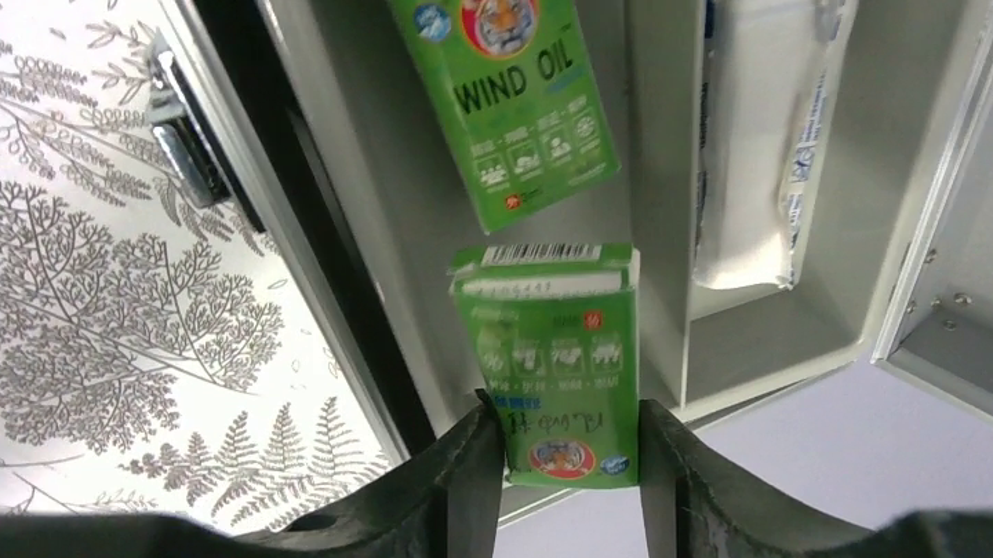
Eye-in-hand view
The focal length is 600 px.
Where's the white packet relative to the claw, left or right? right
Lateral shift needed to align the end effector with the green carton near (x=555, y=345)? 3 mm to the left
120 mm forward along the gripper axis — would that still leave it short of the white packet? Return a boolean. false
